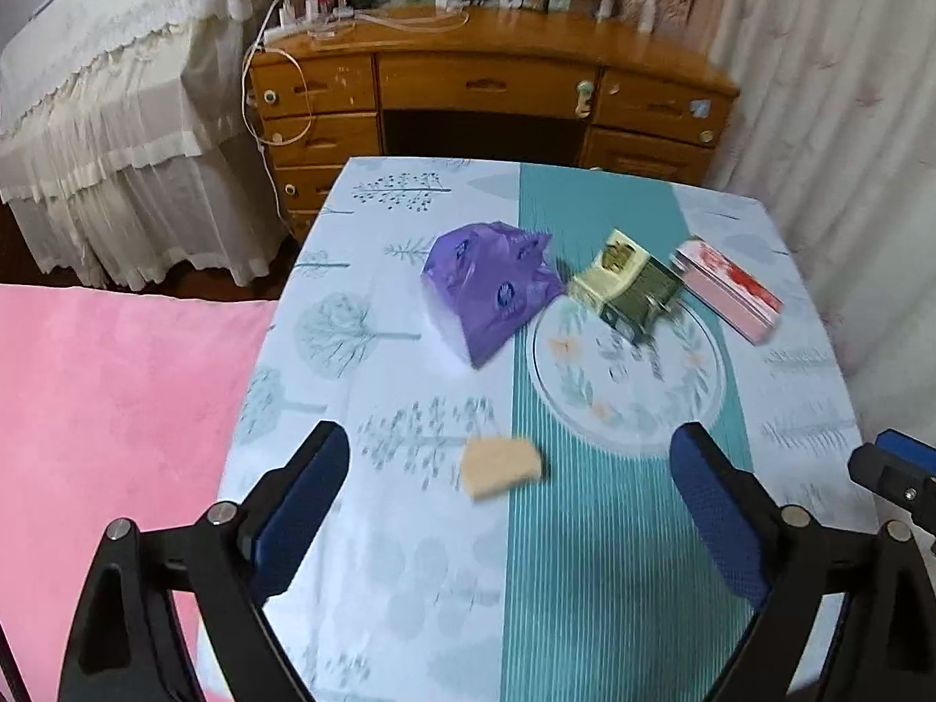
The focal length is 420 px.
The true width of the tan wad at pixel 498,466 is 6 cm.
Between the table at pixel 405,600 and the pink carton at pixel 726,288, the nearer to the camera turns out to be the table.
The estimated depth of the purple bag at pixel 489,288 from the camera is 36 cm.
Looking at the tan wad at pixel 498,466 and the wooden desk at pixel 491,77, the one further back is the wooden desk.
